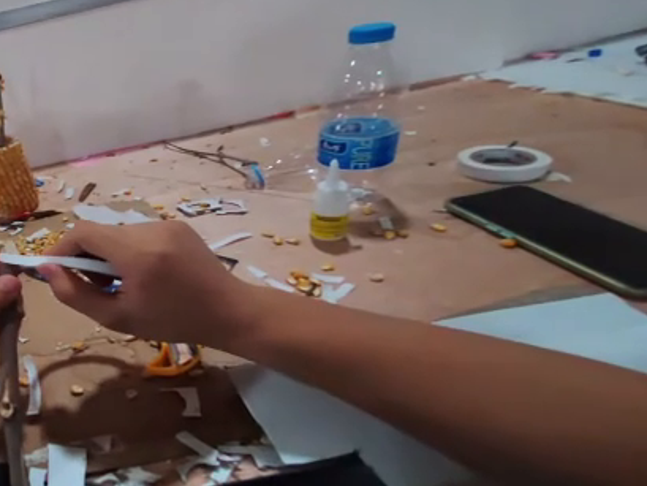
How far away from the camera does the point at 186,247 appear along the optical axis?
29.8cm

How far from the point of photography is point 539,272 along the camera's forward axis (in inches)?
22.30

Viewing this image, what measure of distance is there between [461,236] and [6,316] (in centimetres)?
43.7

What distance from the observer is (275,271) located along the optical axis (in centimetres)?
51.6

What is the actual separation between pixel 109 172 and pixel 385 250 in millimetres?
367

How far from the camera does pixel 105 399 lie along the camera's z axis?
354 mm

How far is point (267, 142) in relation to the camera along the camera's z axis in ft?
2.65

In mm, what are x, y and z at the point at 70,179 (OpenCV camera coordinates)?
(-316, -116, 665)

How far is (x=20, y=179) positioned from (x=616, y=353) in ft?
1.69

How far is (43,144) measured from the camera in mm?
704

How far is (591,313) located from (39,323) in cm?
38.5

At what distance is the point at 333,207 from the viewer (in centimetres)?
53.9

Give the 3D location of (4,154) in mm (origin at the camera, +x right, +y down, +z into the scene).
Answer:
(-329, -134, 504)

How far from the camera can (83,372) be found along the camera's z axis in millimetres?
372

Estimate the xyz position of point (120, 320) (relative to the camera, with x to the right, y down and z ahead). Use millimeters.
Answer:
(-103, 63, 289)

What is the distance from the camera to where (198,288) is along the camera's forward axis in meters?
0.29
